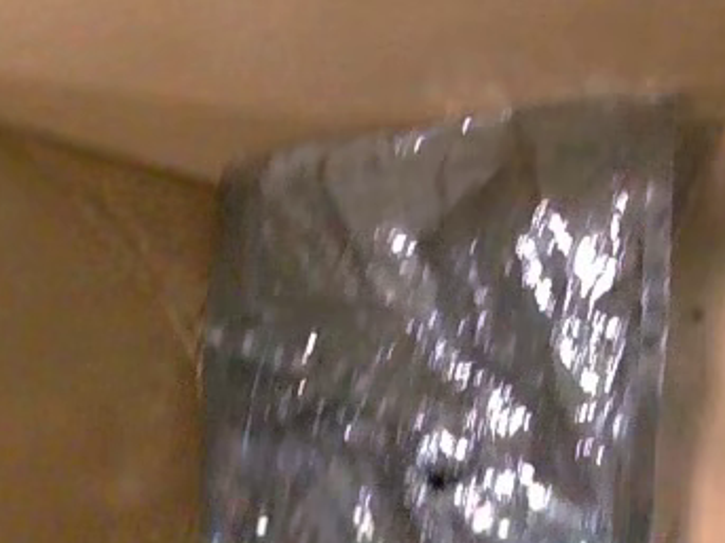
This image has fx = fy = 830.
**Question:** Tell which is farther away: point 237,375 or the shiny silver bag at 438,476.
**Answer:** point 237,375

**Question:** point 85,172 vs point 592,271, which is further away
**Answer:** point 85,172

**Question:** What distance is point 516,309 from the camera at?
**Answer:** 202 millimeters

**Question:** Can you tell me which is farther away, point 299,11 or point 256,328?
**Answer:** point 256,328

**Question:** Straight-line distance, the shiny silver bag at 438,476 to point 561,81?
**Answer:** 102 millimeters

